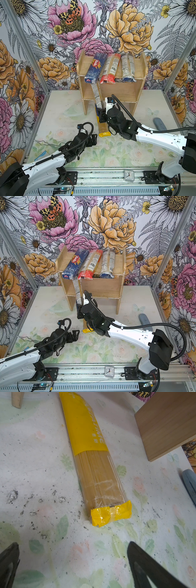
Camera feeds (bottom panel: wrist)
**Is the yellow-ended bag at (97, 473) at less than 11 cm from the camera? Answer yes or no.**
No

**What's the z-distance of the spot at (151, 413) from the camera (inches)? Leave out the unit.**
15.8

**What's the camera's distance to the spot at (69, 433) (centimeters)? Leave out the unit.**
20.9

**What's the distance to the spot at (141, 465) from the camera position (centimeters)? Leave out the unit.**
35.8

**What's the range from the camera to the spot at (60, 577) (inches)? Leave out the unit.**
5.4

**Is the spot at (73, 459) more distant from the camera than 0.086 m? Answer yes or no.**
Yes

